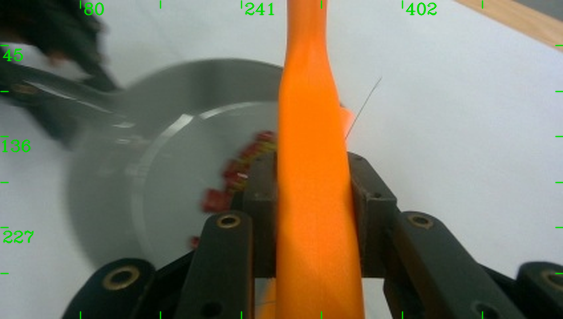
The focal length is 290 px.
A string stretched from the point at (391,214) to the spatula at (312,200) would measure 22 mm.
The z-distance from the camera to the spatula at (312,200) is 84 mm.
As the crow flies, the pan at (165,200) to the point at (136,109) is 74 mm.
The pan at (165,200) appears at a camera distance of 190 mm.
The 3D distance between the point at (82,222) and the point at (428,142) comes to 242 mm.
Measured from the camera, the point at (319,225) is 80 mm away.
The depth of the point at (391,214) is 76 mm.
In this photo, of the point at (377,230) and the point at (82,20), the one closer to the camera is the point at (377,230).
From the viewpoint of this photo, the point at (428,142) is 213 mm away.
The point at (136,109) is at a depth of 212 mm.
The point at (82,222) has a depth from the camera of 182 mm.
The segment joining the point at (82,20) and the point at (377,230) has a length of 220 mm.
